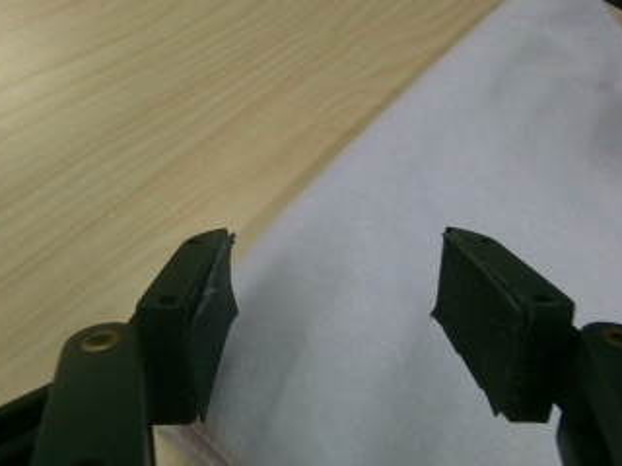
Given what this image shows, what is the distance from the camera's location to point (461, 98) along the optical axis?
0.243 meters

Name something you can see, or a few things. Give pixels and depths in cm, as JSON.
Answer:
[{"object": "cloth", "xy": [514, 146], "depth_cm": 23.4}]

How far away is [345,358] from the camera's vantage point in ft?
0.509

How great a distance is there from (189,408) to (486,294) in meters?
0.059

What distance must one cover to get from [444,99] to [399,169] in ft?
0.205

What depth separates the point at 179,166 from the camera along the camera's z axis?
0.610ft

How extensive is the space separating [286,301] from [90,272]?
0.243 feet

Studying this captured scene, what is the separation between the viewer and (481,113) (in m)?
0.240

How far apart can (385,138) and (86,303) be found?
153 millimetres

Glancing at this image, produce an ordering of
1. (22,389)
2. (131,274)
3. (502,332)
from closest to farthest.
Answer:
(502,332) → (22,389) → (131,274)

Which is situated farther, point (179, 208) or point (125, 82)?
point (125, 82)

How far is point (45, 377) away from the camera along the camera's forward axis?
13.3 cm

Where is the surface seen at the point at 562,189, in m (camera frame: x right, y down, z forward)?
(0.133, -0.023, 0.227)

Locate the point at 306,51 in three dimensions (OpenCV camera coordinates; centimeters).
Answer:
(-0.3, -10.6, 24.6)

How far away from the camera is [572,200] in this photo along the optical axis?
225mm

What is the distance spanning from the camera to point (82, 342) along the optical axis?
67 mm

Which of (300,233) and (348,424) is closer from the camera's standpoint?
(348,424)

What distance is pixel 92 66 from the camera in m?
0.204
